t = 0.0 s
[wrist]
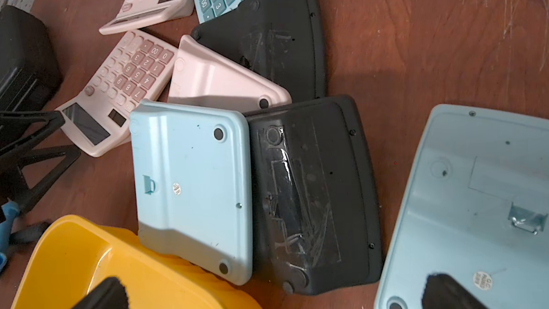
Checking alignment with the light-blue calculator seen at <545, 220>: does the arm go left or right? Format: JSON {"value": "right"}
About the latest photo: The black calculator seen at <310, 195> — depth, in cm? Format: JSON {"value_cm": 19.8}
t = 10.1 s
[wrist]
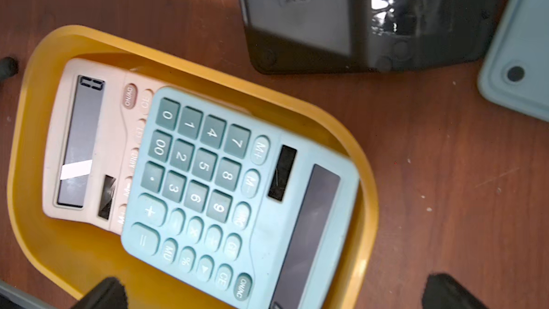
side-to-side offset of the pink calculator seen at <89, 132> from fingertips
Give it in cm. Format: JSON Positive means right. {"right_cm": -14.0}
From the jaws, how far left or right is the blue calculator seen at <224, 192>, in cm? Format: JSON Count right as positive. {"right_cm": -3.5}
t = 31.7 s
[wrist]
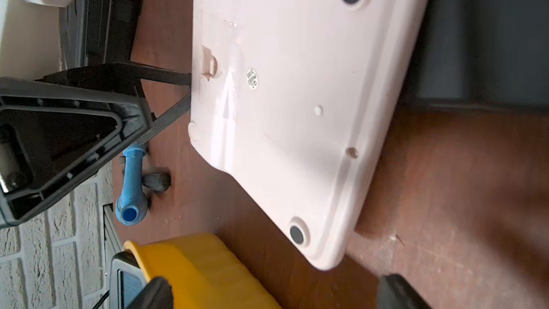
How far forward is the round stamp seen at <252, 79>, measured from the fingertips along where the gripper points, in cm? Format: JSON {"value_cm": 6.9}
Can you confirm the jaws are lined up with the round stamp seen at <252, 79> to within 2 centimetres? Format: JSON {"value": false}
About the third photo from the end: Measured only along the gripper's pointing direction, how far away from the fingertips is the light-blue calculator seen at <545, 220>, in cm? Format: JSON {"value_cm": 6.2}
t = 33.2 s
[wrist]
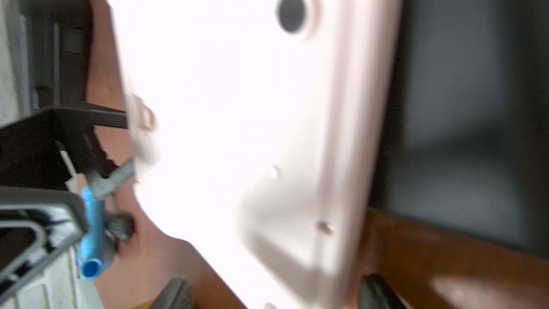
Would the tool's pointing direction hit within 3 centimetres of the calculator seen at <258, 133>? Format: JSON {"value": false}
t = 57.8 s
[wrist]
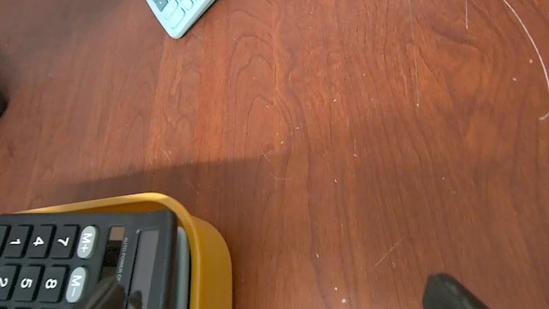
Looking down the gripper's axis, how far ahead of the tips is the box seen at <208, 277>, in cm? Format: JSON {"value_cm": 6.6}
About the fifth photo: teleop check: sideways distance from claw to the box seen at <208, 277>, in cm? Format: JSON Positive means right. {"right_cm": -4.3}
